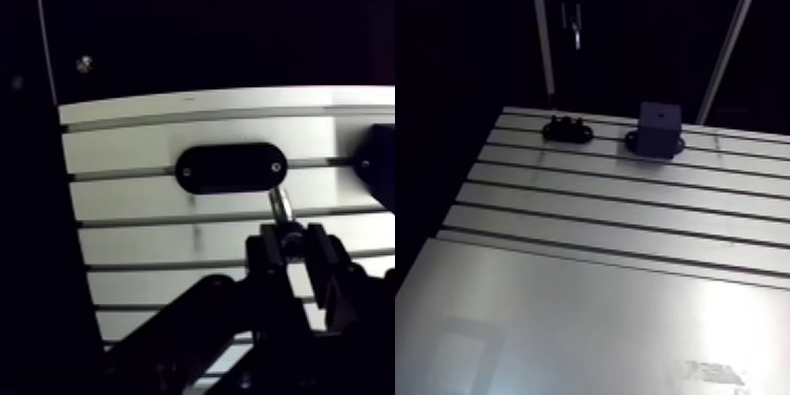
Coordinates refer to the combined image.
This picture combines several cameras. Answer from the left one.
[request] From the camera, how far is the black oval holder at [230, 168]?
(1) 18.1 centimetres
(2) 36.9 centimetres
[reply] 2
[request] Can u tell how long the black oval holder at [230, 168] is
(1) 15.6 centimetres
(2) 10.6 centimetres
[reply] 2
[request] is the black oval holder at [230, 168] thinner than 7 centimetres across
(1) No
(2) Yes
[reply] 2
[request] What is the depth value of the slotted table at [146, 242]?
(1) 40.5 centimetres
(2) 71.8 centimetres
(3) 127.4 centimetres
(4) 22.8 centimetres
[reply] 1
